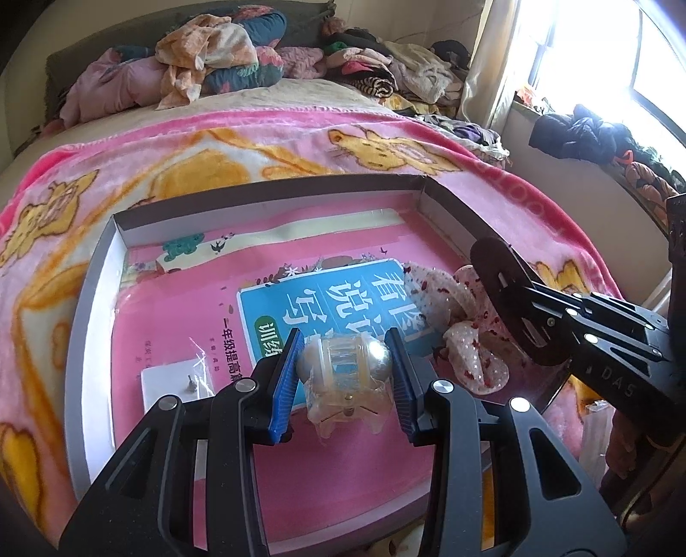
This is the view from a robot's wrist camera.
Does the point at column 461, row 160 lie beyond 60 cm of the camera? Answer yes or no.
no
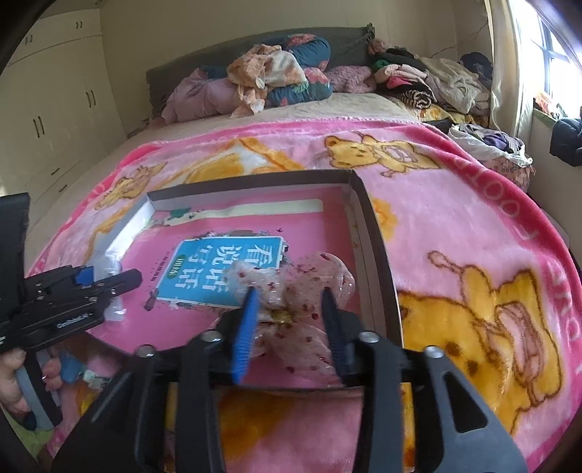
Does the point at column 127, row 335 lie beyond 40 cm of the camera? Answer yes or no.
no
